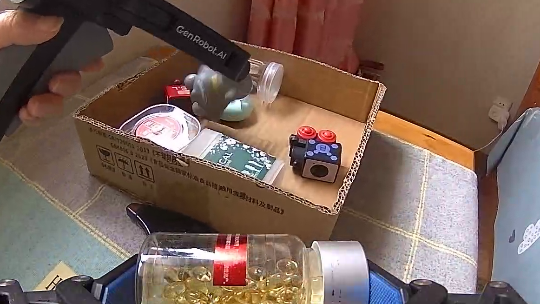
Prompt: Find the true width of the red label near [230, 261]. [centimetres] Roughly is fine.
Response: Maybe 1 cm.

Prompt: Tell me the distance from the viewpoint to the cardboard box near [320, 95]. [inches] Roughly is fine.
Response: I'd estimate 18 in.

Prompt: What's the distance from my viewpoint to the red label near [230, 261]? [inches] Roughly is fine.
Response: Looks like 5 in.

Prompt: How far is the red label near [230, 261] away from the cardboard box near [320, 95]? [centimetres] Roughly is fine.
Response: My estimate is 37 cm.

